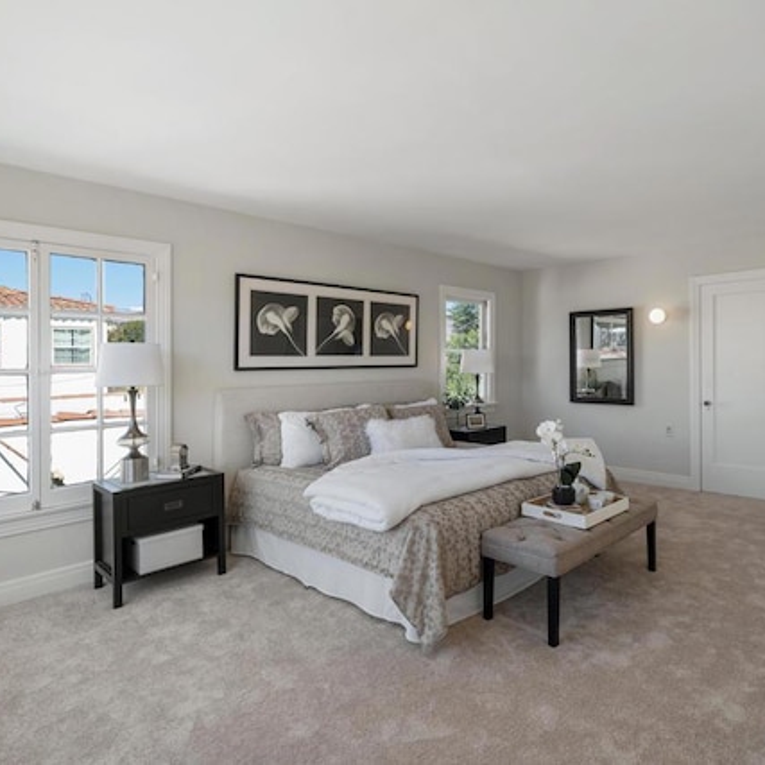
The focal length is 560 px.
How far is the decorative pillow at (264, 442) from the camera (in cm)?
399.8
